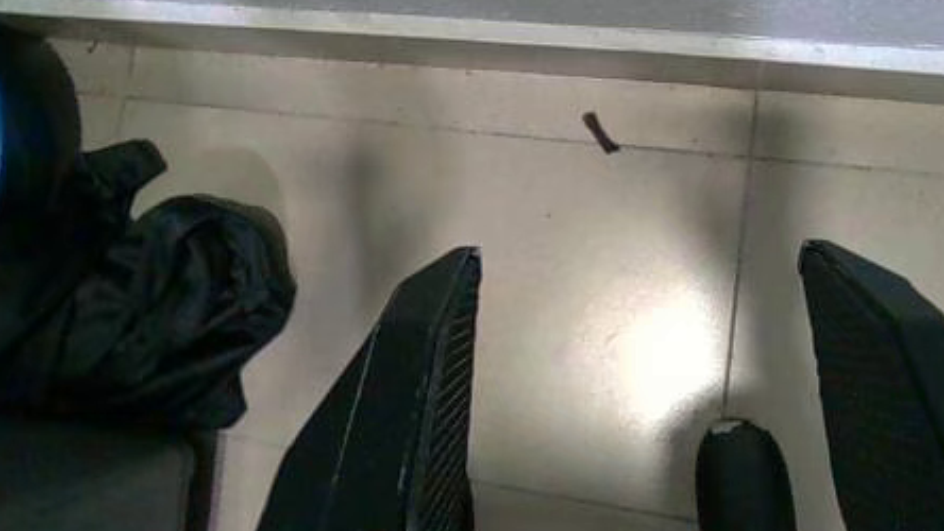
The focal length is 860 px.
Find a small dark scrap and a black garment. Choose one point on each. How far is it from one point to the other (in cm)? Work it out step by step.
Small dark scrap: at (609, 145), depth ≈ 70.9 cm
Black garment: at (75, 309), depth ≈ 71.0 cm
Offset in the image plane ≈ 46.2 cm
Depth offset = 71.0 - 70.9 = 0.1 cm
Straight-line distance = √(offset in the image plane² + depth offset²) = √(46.2² + 0.1²) = 46.2 cm
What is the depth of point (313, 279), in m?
0.75
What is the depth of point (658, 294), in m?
0.69
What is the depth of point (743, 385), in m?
0.67
